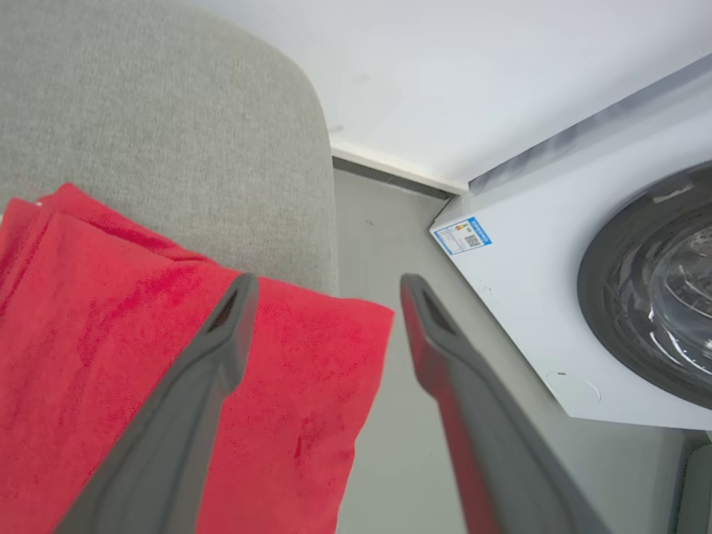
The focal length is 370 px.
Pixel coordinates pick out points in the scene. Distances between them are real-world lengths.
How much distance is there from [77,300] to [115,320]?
0.020 meters

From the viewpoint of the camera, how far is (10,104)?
0.173 metres

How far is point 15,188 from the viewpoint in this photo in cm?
16.5

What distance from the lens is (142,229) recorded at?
19.8 cm

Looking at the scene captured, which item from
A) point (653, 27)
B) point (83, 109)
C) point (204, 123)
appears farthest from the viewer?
point (653, 27)

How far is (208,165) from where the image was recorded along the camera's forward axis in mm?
238

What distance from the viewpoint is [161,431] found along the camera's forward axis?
0.195 ft

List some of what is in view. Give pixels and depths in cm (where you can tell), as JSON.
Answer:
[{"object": "white washer", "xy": [517, 245]}, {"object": "garment", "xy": [73, 334], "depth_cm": 16.6}, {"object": "small blue label", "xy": [461, 236]}, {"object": "floor", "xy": [391, 245]}, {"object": "round dark glass door", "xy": [702, 282]}]

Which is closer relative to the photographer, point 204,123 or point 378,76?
point 204,123

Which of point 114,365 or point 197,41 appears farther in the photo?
point 197,41

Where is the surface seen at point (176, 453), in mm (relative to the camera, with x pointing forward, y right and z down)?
(58, -30, 31)

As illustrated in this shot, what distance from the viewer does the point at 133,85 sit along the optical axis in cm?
22.0

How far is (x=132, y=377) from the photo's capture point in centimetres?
17.8

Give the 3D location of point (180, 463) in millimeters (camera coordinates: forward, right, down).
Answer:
(57, -29, 33)

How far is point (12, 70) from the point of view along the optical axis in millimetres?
178

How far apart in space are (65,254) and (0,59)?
121 mm

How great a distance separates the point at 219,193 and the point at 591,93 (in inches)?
24.01

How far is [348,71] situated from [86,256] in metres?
0.447
